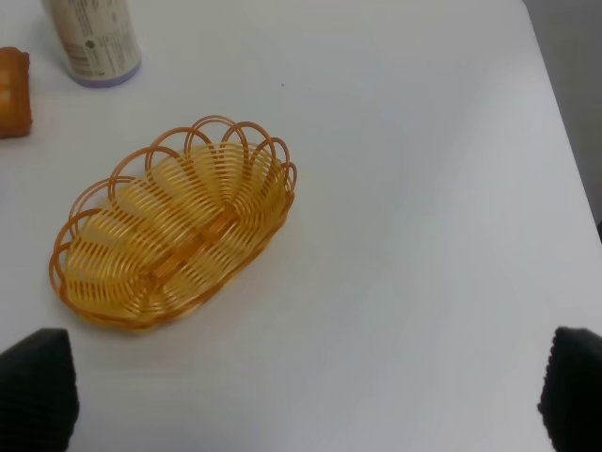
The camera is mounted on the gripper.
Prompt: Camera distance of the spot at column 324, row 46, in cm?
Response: 54.7 cm, roughly.

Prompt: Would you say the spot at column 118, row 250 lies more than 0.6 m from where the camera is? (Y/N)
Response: N

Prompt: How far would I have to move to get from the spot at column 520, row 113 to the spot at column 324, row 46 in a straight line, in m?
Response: It's about 0.189 m.

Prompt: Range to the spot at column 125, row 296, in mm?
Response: Close to 369 mm.

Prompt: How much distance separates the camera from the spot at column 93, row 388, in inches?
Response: Looks like 13.4 in.

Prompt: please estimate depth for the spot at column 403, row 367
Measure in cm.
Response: Roughly 35.5 cm from the viewpoint.

